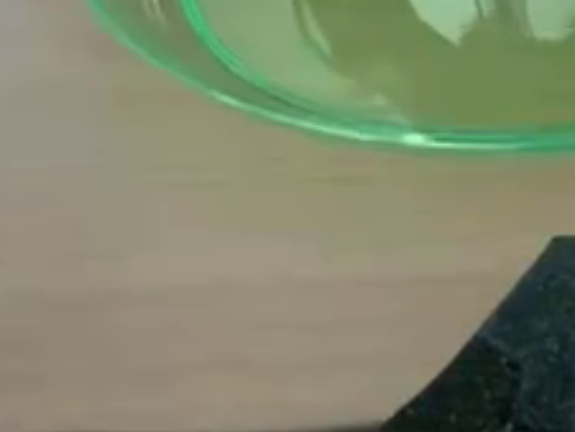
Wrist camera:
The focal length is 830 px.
Camera-wise, the point at x=164, y=62 or the point at x=190, y=274, which is closer?
A. the point at x=190, y=274 B. the point at x=164, y=62

A. the point at x=190, y=274

Camera-wise, the point at x=246, y=131 or the point at x=269, y=402, which is closer?
A. the point at x=269, y=402 B. the point at x=246, y=131

A. the point at x=269, y=402

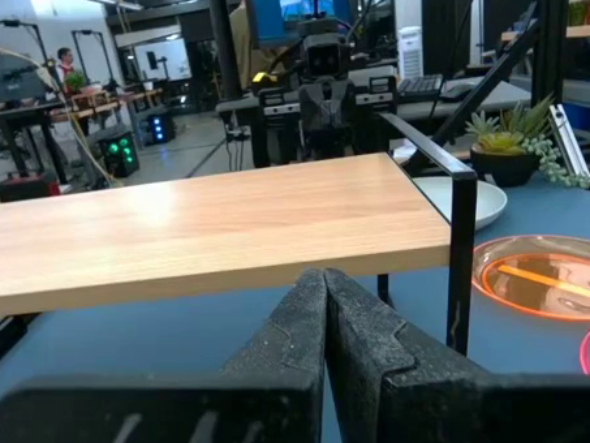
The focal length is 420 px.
Camera-wise, the point at x=8, y=338 or the point at x=304, y=224, which is closer?
A. the point at x=304, y=224 B. the point at x=8, y=338

A. the point at x=304, y=224

Camera-wise, the point at x=336, y=424 or the point at x=496, y=295, which is closer?
A. the point at x=336, y=424 B. the point at x=496, y=295

A. the point at x=336, y=424

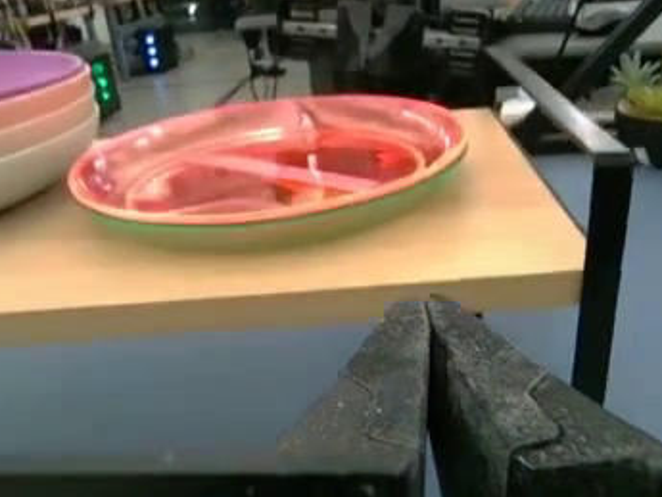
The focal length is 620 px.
Camera-wise, the point at x=167, y=307 or the point at x=96, y=37, which is closer?
A. the point at x=96, y=37 B. the point at x=167, y=307

B. the point at x=167, y=307

Camera-wise, the point at x=48, y=39 or the point at x=547, y=279, which is closer?
A. the point at x=547, y=279 B. the point at x=48, y=39

A. the point at x=547, y=279

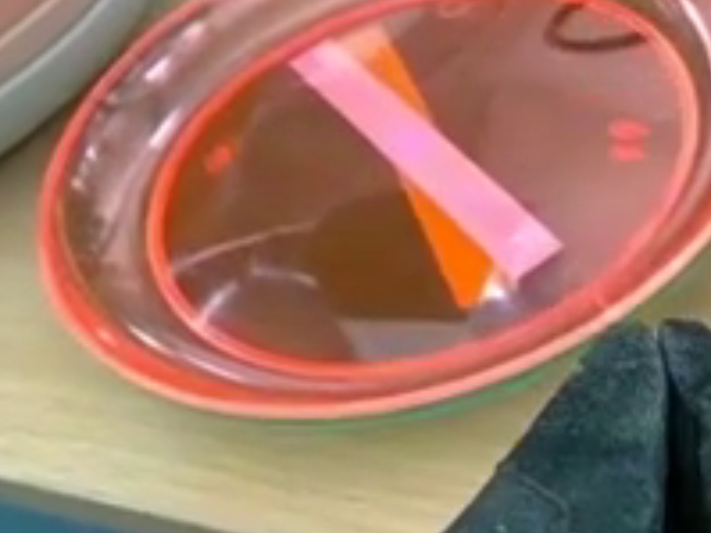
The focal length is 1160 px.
Camera-wise, the point at x=387, y=452 or the point at x=80, y=41, which is closer?
A. the point at x=387, y=452 B. the point at x=80, y=41

A. the point at x=387, y=452

Camera-wise, the point at x=555, y=41 or the point at x=609, y=531, which is closer?
A. the point at x=609, y=531 B. the point at x=555, y=41

A. the point at x=609, y=531

